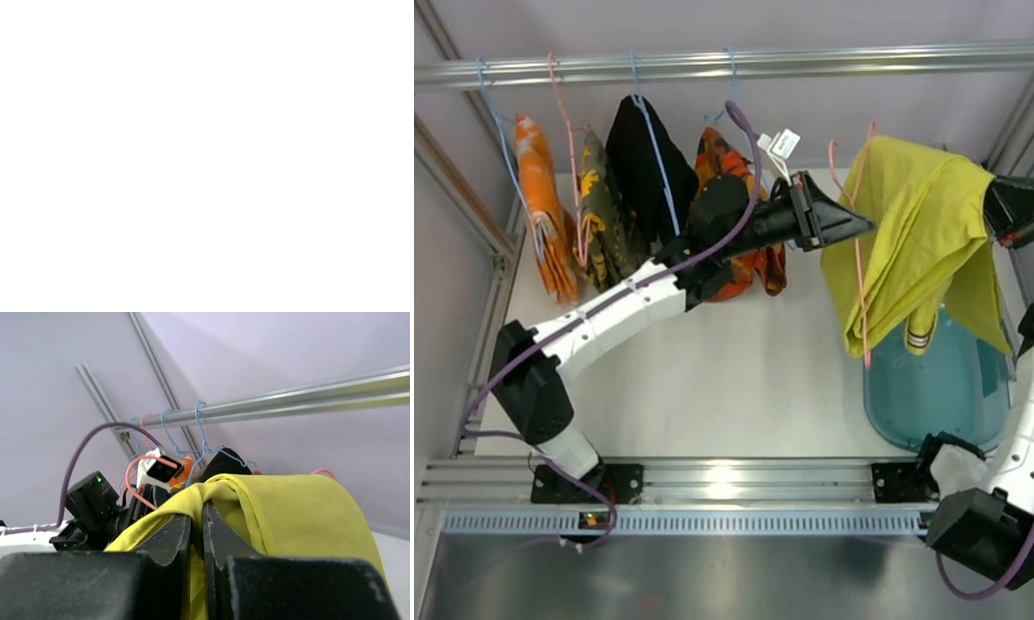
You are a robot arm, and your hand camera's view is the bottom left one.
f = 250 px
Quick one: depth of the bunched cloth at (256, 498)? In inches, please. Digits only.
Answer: 5.6
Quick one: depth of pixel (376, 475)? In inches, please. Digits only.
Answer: 24.4
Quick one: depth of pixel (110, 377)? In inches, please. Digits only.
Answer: 34.8
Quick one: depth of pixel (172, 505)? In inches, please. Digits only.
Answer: 4.6
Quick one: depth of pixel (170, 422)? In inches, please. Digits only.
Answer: 22.5
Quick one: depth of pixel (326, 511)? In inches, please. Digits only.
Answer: 6.5
